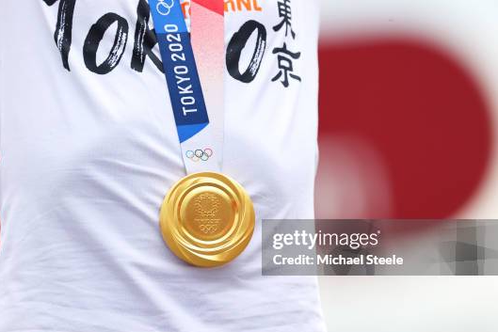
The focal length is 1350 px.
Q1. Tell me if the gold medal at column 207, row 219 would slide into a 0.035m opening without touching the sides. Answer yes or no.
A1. No.

